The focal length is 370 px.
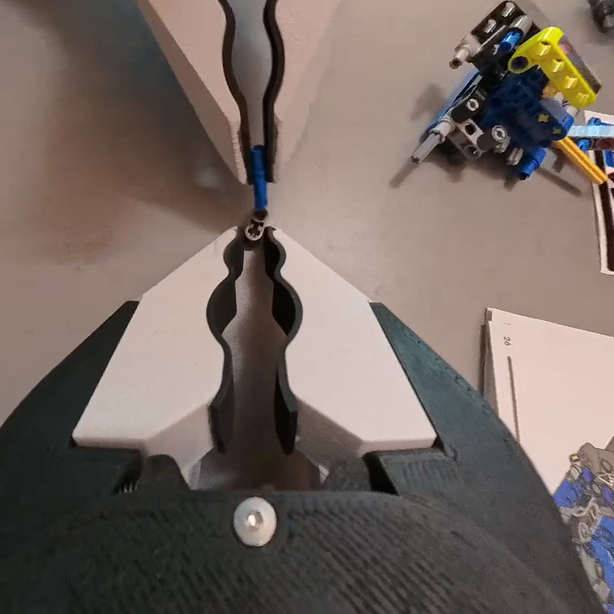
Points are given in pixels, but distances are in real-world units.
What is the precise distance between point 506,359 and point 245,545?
0.137m

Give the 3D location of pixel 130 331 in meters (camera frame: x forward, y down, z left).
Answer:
(0.081, 0.005, 0.041)

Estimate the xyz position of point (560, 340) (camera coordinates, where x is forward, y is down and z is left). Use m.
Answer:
(0.168, 0.011, -0.099)

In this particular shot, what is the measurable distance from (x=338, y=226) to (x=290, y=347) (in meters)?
0.090

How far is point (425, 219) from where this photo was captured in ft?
0.552

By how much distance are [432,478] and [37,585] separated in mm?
56

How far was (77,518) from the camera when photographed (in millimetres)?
49

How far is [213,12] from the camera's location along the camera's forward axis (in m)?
0.085

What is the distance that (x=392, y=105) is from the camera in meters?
0.175

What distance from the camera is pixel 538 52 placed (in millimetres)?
135

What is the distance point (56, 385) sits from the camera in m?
0.068

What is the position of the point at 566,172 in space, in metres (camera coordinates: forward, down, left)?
(0.186, -0.066, -0.119)

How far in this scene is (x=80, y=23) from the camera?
0.149m

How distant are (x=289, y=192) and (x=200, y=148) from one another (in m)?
0.045

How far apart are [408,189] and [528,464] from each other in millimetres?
128

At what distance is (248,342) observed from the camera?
145 mm

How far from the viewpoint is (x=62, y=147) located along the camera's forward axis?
140 millimetres
